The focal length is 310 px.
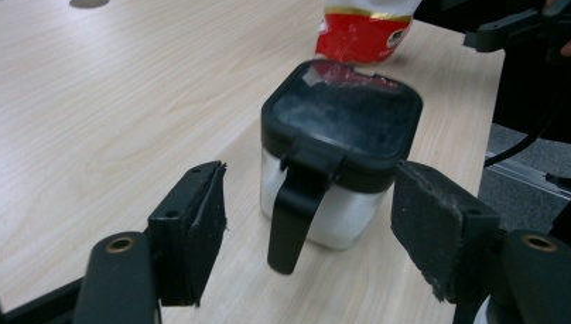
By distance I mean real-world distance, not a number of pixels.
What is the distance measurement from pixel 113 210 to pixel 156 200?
1.08 inches

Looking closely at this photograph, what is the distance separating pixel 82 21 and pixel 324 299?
1.372 ft

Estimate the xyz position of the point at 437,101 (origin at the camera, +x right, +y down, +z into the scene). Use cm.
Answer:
(15.8, -6.3, 31.7)

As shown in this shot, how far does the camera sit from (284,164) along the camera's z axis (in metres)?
0.132

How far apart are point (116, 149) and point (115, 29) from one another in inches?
8.20

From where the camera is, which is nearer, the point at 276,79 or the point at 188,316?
the point at 188,316

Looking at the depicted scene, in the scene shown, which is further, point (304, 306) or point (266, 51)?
point (266, 51)

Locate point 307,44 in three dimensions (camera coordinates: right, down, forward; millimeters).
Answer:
(27, -145, 378)

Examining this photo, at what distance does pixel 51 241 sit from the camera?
0.189m

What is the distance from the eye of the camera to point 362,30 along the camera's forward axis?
1.028 feet

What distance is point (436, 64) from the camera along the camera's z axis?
1.206 feet

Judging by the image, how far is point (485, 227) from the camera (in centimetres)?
6.8

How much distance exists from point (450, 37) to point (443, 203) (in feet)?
1.421

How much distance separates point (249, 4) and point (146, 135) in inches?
11.26

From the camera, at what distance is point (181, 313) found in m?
0.168

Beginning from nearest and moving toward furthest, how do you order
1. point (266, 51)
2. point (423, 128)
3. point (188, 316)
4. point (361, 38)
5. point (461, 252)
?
point (461, 252) → point (188, 316) → point (423, 128) → point (361, 38) → point (266, 51)

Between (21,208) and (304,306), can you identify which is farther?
(21,208)

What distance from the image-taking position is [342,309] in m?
0.176

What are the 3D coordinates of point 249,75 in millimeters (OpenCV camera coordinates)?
(-38, -91, 323)

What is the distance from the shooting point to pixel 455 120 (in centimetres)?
29.7

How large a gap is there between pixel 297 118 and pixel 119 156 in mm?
162

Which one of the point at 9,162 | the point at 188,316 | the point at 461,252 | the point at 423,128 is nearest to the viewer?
the point at 461,252

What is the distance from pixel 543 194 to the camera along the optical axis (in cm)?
99.1
